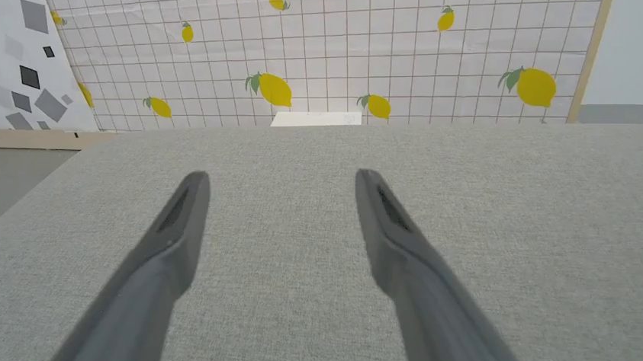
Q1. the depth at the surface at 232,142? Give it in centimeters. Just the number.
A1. 40.3

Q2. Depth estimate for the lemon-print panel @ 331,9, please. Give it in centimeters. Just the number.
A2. 83.7

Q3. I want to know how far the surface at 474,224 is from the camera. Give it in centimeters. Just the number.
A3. 27.3

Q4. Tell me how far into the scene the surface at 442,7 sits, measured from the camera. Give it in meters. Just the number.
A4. 0.819

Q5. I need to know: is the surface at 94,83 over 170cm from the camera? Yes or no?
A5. no

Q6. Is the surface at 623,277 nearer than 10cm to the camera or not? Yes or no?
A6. no

